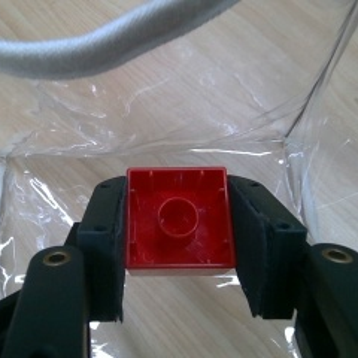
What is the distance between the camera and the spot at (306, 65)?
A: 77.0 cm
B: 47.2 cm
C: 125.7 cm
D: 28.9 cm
D
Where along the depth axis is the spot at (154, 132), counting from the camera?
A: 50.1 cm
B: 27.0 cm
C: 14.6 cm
B
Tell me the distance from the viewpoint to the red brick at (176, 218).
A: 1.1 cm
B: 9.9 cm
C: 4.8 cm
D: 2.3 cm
B
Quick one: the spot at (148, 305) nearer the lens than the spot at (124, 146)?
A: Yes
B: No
A
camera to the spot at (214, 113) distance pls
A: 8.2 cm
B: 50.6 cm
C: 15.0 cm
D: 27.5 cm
D
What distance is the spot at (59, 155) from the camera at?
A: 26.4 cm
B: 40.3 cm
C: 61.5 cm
A
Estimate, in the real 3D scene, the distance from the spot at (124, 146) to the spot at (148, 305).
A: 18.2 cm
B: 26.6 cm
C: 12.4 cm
C
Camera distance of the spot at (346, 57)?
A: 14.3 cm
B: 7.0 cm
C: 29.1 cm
C
